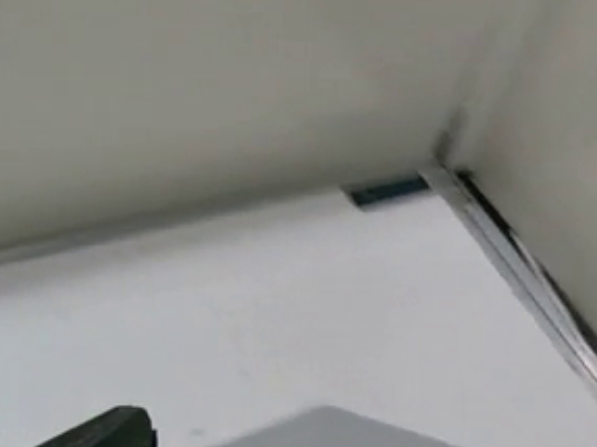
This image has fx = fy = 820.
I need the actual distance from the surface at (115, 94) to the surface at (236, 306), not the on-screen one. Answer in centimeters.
Close to 21.4 centimeters.

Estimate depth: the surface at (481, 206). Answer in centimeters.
The surface at (481, 206) sits about 99.2 centimeters away.

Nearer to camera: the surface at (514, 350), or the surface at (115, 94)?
The surface at (115, 94) is the nearer one.

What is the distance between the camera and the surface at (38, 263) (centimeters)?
Its depth is about 76.2 centimeters.

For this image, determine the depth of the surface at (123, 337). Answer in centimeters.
About 72.8 centimeters from the camera.

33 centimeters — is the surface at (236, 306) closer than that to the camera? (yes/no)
No

